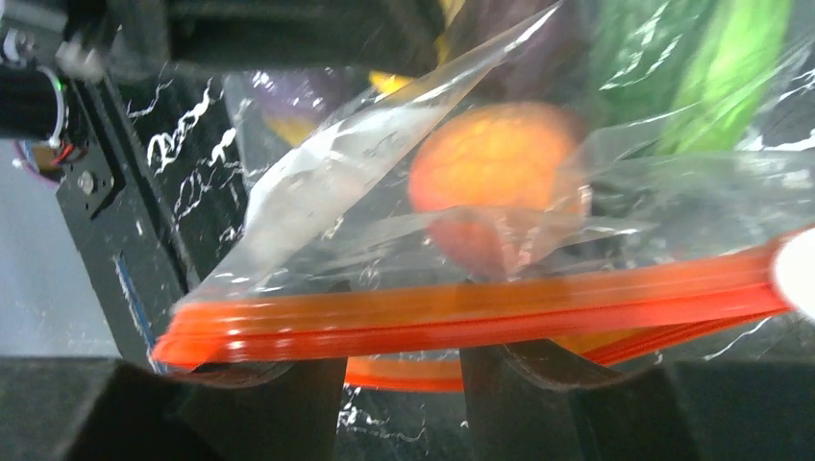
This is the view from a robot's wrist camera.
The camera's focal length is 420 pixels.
How far does the arm still need to advance before the fingertips are even with the long green plastic cucumber located at x=734, y=64, in cm? 4.9 centimetres
Give me the side offset to the red-orange tomato located at x=490, y=157, measured from the fingertips. Answer in cm. 3.1 centimetres to the right
how far left-right is the long green plastic cucumber located at x=734, y=64 relative to the hand
Answer in cm. 11.1 centimetres to the right
How far ahead, along the approach direction, is the red-orange tomato located at x=490, y=157 from the gripper fingers, in cm? 3.0 centimetres
